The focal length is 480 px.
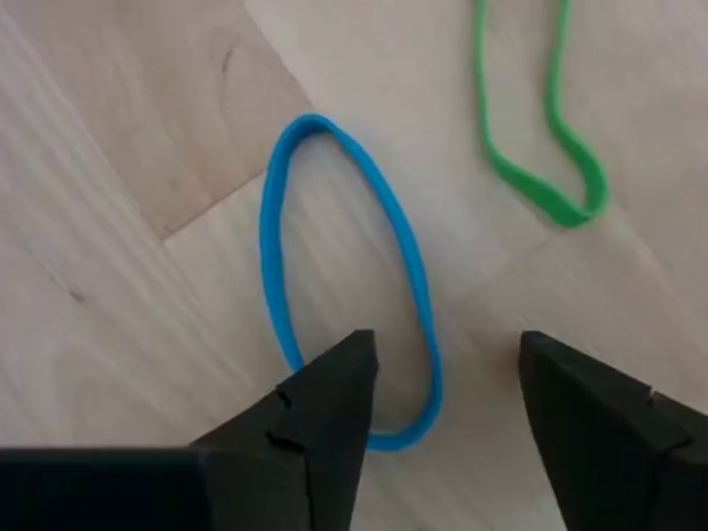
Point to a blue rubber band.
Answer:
(344, 266)

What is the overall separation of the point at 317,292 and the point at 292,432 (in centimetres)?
4.9

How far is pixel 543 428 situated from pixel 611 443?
0.079 ft

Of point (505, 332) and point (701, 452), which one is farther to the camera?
point (505, 332)

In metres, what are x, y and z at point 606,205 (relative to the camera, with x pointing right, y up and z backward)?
(0.058, 0.014, -0.105)

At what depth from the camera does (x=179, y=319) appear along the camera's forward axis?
0.365 feet

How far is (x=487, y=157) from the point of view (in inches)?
4.24

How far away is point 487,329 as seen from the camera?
10.5 centimetres

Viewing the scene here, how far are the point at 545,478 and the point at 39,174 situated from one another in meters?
0.133

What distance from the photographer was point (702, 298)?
10.2 cm

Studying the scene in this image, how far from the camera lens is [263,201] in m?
0.108

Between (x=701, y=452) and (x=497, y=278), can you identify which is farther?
(x=497, y=278)

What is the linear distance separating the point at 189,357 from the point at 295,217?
0.039m

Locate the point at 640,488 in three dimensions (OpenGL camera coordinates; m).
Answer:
(0.037, -0.029, -0.058)

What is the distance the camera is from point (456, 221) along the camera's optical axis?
10.7 cm

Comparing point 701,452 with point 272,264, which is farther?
point 272,264

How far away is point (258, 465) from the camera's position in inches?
1.79

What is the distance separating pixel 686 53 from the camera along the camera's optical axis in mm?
105
